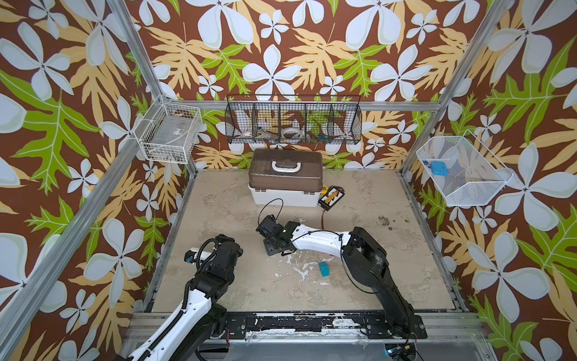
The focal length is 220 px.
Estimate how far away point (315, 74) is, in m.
0.862
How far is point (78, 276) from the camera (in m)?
0.570
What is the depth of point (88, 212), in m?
0.563
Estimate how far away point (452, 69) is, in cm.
85.4
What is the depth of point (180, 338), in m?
0.488
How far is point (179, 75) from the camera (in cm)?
86.6
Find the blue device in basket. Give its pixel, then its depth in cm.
(438, 168), 87.4 cm
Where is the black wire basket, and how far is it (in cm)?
(254, 118), 98.0 cm
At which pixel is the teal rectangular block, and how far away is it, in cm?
(324, 268), 87.8 cm
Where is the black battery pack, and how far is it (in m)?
(334, 194), 1.107 m
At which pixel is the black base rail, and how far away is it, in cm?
(350, 325), 76.6 cm
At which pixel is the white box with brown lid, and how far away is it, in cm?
(276, 177), 90.8 cm
